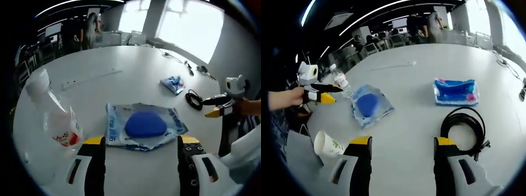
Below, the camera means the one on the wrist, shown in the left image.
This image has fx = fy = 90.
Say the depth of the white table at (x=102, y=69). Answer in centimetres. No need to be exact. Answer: 39 centimetres
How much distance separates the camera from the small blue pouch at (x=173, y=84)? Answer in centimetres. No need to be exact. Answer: 37 centimetres
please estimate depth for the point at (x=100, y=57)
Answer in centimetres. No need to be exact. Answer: 51 centimetres
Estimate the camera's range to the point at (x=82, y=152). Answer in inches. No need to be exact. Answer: 2 inches
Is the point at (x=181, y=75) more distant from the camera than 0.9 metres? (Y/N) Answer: N
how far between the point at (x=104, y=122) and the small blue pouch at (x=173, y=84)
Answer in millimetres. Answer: 321 millimetres
